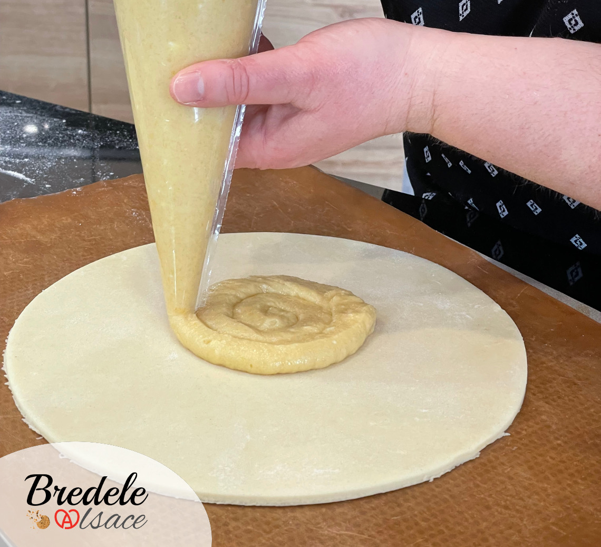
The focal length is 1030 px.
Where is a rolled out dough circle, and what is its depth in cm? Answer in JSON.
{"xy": [282, 417], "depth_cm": 48.1}
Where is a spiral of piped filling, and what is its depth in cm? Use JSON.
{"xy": [276, 324], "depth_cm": 53.9}
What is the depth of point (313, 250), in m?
0.640
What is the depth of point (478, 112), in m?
0.519
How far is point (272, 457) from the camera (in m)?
0.459
